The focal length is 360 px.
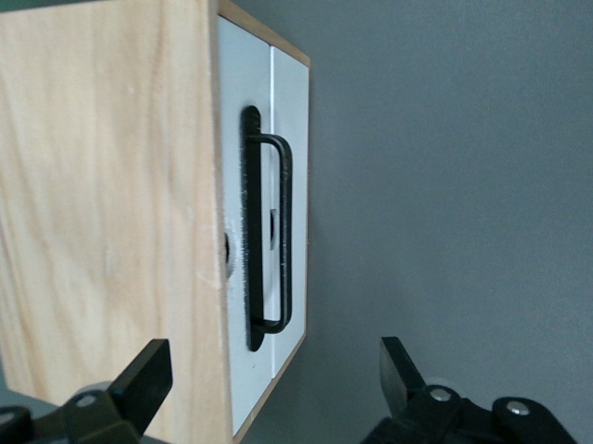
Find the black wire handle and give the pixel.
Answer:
(273, 235)

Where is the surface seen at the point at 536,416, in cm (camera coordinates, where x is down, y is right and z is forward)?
(5.0, 6.2, 9.3)

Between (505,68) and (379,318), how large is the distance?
30.2cm

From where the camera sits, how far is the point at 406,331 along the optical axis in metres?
0.435

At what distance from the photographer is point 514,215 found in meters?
0.370

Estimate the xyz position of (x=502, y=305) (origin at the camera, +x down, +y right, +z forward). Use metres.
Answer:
(0.088, 0.224, 0.393)

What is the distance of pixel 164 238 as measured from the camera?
258mm

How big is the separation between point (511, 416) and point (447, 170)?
0.325 metres

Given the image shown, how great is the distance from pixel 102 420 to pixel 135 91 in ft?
0.692

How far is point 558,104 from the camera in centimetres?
33.8

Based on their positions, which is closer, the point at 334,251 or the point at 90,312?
the point at 90,312

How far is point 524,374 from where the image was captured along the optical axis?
0.401m

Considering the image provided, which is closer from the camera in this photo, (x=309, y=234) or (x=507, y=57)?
(x=507, y=57)

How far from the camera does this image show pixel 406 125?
385 mm

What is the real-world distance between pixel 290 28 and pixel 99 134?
0.830 ft

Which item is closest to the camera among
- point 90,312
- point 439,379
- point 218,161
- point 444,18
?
point 218,161

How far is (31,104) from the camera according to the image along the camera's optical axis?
27.3 cm

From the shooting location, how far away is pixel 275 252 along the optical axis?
31.8cm
